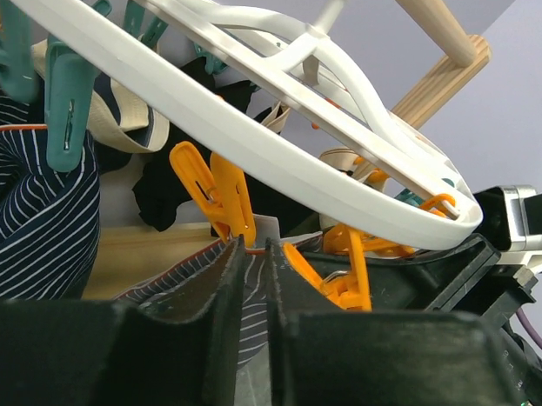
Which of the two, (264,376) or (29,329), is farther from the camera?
(264,376)

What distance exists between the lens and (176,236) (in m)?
0.674

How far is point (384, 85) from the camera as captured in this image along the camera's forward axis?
0.668 m

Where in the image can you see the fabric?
(254,294)

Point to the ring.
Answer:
[279, 160]

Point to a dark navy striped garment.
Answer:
[36, 220]

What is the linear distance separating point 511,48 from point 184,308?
870mm

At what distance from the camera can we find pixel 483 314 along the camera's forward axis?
0.167 m

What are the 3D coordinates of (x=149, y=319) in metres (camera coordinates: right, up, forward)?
(-0.015, -0.014, 0.041)

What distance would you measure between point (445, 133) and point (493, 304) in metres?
0.712

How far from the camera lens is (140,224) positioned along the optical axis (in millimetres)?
612

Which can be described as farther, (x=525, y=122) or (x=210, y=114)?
(x=525, y=122)

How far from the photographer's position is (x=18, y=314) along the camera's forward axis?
0.033m

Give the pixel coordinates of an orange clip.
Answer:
(220, 196)

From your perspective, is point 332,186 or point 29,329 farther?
point 332,186

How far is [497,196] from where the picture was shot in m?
0.215

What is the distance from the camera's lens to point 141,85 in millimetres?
118

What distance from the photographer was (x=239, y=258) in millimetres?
125

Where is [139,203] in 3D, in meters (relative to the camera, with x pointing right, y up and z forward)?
(-0.212, 0.000, 0.548)

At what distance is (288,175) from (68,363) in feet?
0.359

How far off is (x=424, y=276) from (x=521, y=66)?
72.6cm
